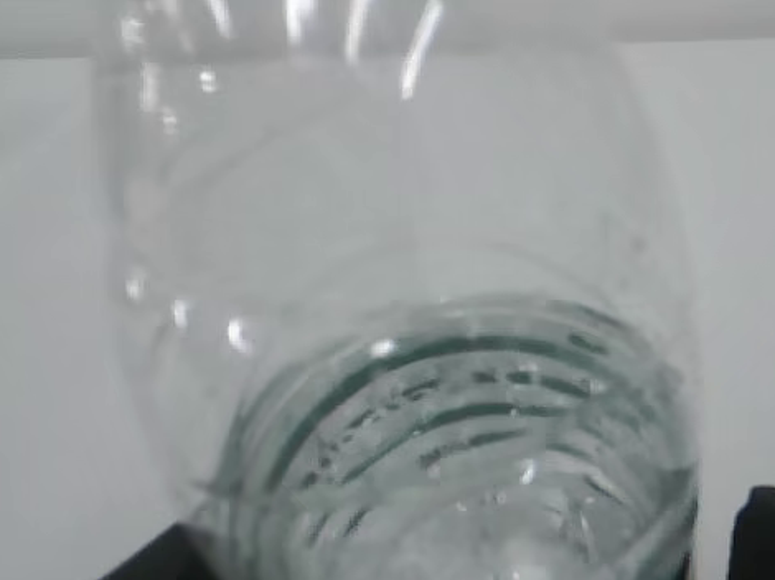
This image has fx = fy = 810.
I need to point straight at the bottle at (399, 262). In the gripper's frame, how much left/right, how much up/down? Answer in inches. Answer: To line the gripper up with the bottle at (399, 262) in its own frame, it should move 1.2 in to the left and 1.0 in down.
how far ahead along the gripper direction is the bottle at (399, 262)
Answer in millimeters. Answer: Projected onto the approach axis, the distance from the fingertips to the bottle at (399, 262) comes to 197 mm.
